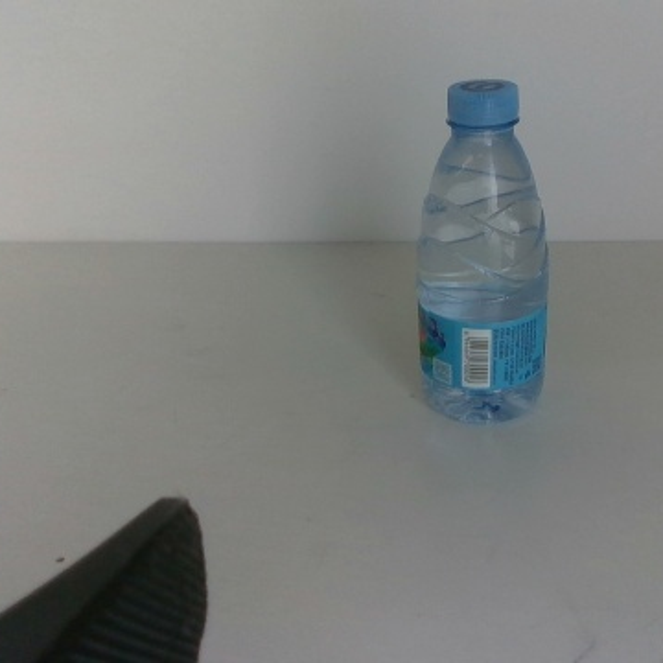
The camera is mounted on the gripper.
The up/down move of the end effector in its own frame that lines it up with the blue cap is 4.4 centimetres up.
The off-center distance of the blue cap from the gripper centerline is 2.2 centimetres right.
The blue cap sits 34.7 centimetres from the camera.
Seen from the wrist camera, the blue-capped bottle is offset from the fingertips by 2.3 centimetres right.
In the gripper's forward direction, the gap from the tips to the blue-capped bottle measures 25.7 centimetres.
